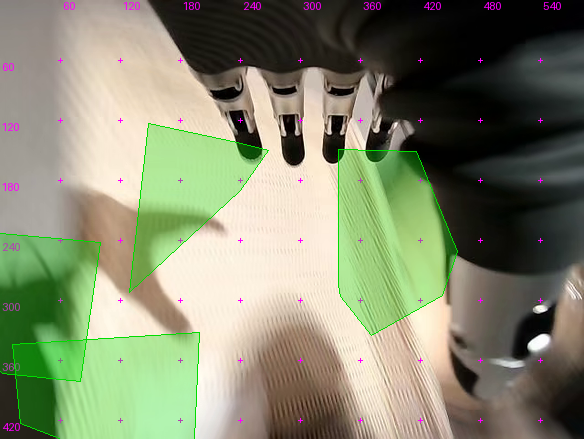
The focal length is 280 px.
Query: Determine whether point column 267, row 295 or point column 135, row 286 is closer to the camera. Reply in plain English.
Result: It's point column 135, row 286.
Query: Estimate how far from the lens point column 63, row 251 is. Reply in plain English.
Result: 230 mm.
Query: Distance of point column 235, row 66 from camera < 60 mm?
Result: No.
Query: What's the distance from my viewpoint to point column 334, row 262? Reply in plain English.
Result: Point column 334, row 262 sits about 353 mm away.
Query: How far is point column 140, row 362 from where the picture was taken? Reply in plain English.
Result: Close to 233 mm.
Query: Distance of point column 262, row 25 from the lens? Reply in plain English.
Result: Around 73 mm.
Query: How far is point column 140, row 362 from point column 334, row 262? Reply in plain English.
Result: approx 223 mm
